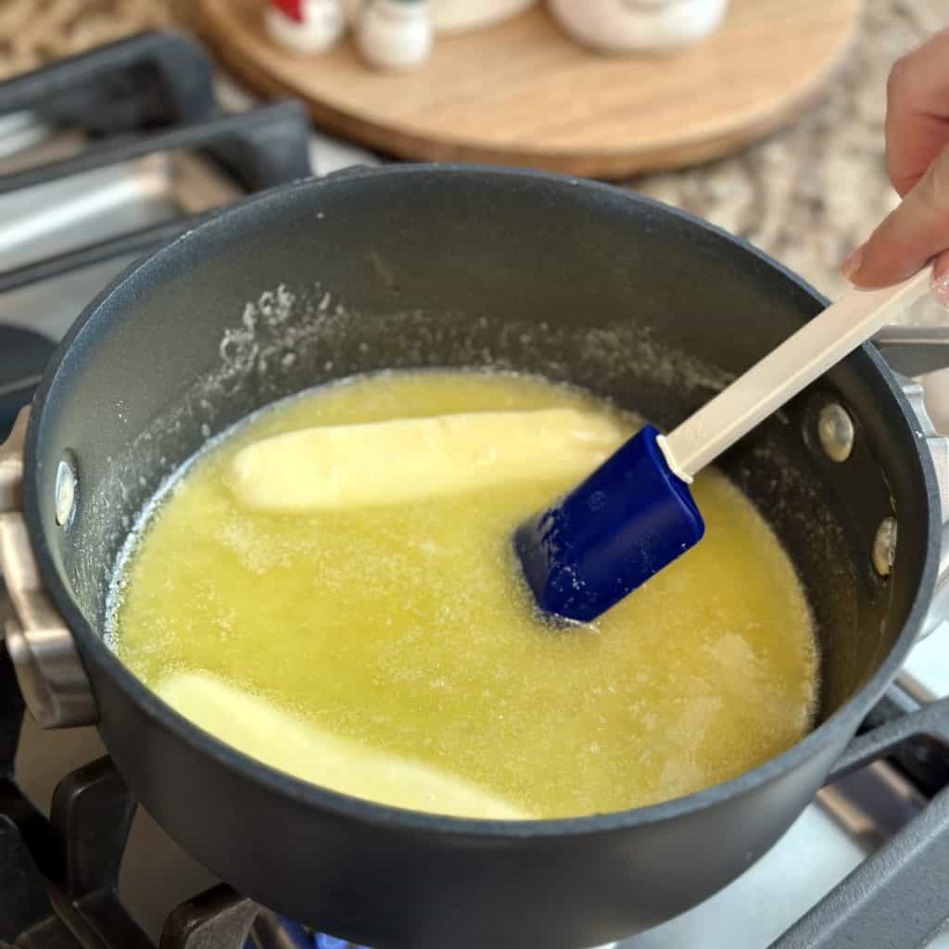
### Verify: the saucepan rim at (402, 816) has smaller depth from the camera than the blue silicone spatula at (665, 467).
yep

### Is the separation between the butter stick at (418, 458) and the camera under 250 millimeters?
nope

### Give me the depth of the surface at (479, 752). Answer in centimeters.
52.6 centimeters

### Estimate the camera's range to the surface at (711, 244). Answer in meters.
0.553 meters

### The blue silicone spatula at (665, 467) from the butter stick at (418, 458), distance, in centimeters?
10.1 centimeters

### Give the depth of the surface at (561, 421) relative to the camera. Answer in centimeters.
61.9 centimeters

